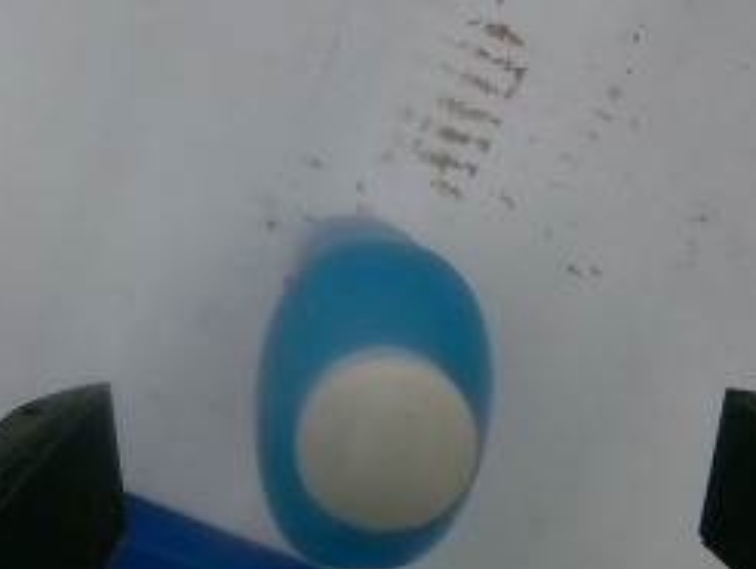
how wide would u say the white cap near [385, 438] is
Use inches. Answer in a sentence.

The width of the white cap near [385, 438] is 1.3 in.

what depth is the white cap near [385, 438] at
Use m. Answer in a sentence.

The camera is separated from the white cap near [385, 438] by 0.116 m.

